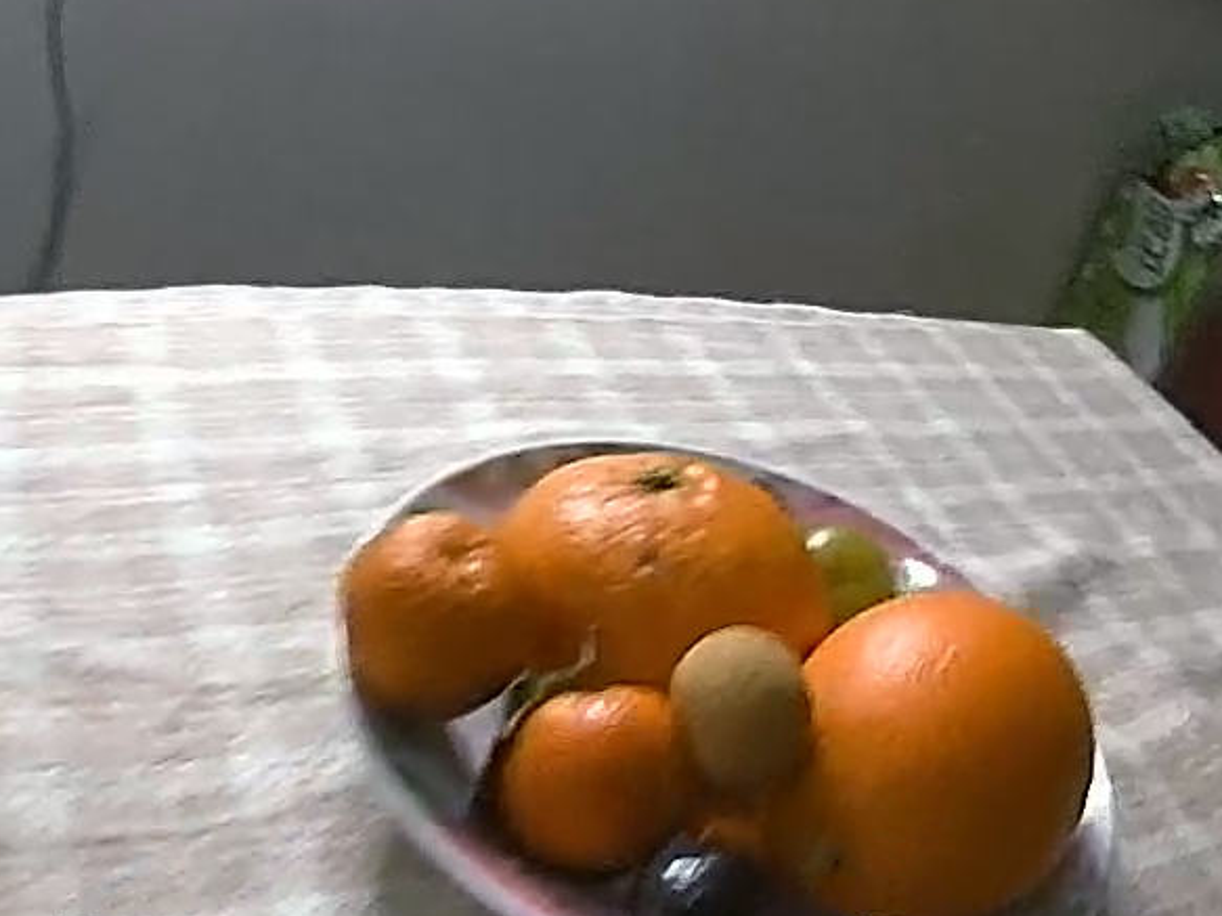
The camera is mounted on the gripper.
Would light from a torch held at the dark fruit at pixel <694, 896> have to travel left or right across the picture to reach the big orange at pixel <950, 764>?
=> Right.
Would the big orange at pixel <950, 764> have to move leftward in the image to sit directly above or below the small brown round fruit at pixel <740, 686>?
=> Yes.
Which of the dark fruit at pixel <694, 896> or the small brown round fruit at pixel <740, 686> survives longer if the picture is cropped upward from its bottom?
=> The small brown round fruit.
